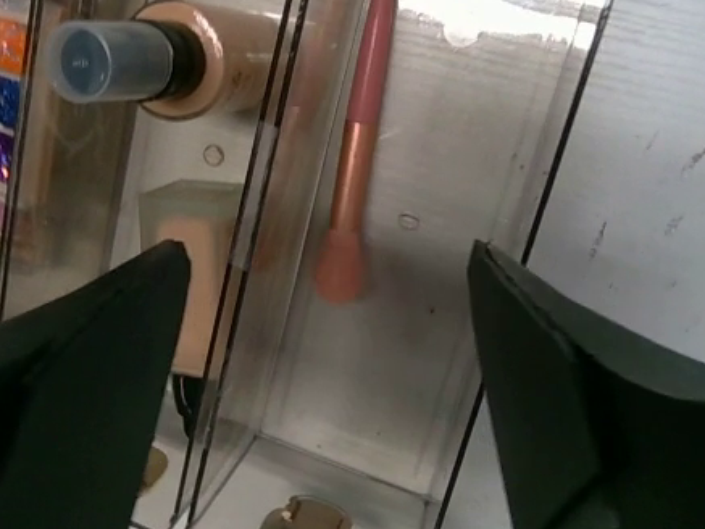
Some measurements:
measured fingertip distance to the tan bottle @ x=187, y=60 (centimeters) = 7.1
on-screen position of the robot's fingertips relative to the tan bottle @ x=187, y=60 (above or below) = below
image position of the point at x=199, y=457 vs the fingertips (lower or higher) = lower
